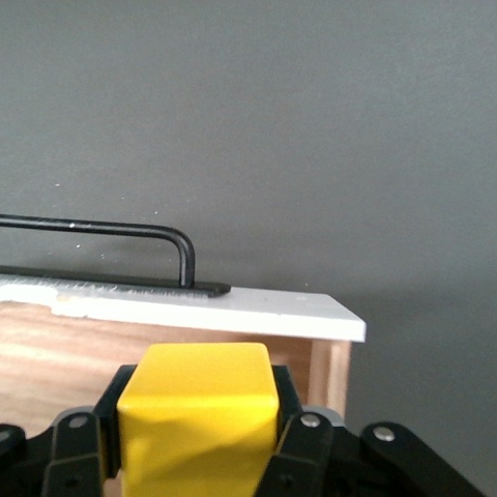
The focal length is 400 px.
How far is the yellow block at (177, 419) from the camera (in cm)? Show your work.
Real size ~ 4.7 cm
Edge pixels: (119, 419), (275, 419)
Size in the image = 275 - 119 = 156 px
Distance = focal length * real size / size in the image = 400 * 4.7 / 156 = 12.1 cm
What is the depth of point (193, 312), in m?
0.18
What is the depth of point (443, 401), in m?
0.36
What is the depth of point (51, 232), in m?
0.36
